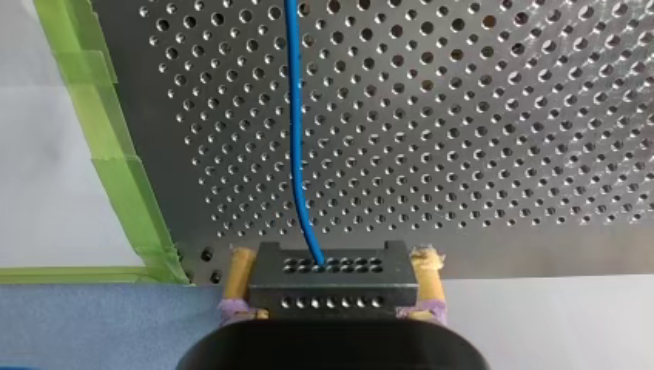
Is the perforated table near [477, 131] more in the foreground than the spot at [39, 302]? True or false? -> True
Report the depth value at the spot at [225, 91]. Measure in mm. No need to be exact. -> Approximately 346 millimeters
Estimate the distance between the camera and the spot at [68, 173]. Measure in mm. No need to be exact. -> Approximately 402 millimeters
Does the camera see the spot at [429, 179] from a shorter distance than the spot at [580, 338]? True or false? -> True
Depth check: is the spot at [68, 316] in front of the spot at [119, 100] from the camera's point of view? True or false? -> False
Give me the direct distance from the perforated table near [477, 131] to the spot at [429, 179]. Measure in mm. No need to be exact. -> Approximately 54 millimeters
